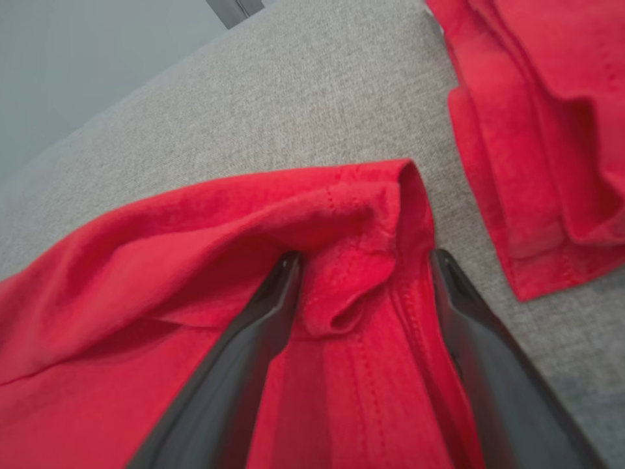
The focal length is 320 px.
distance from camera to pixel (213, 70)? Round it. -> 21 cm
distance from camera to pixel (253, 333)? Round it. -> 8 cm
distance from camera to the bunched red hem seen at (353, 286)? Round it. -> 9 cm
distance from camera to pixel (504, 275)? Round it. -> 8 cm
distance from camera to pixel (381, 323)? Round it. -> 9 cm
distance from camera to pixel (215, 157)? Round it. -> 16 cm
